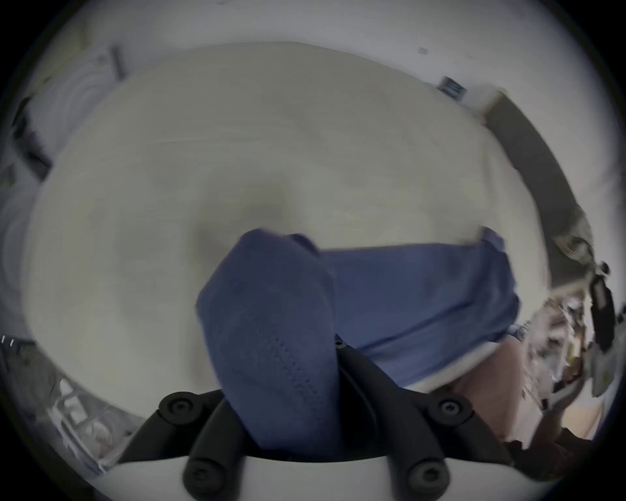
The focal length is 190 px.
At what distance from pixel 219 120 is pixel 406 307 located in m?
0.37

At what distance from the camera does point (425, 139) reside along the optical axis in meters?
0.32

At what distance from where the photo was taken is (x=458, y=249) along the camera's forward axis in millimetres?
250

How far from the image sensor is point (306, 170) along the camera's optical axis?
224 mm

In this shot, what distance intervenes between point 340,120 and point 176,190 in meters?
0.28

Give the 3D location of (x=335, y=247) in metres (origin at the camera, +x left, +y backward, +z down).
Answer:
(-0.025, -0.205, -0.004)

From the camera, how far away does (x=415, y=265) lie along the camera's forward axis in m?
0.21

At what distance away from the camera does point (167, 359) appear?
0.428ft

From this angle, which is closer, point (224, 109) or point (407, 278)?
point (407, 278)

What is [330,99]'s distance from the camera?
28.6 cm

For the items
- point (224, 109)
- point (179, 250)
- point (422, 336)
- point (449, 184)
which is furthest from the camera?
point (449, 184)

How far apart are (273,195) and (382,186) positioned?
15.5cm

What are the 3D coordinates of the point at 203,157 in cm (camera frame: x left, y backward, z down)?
(14.6, -19.9, -12.4)

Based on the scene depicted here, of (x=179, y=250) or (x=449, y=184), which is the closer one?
(x=179, y=250)

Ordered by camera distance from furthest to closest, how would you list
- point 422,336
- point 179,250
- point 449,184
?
point 449,184 → point 422,336 → point 179,250

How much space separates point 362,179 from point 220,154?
0.647ft

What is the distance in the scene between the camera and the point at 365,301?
0.18 metres

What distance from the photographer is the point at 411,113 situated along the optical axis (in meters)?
0.35

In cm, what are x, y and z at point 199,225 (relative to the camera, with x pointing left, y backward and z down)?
(12.5, -17.7, -2.8)

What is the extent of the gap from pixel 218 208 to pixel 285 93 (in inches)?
10.62

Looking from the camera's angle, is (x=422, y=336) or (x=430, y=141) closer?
(x=422, y=336)

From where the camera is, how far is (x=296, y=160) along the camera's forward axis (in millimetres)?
225

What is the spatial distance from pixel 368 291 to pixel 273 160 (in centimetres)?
19.6
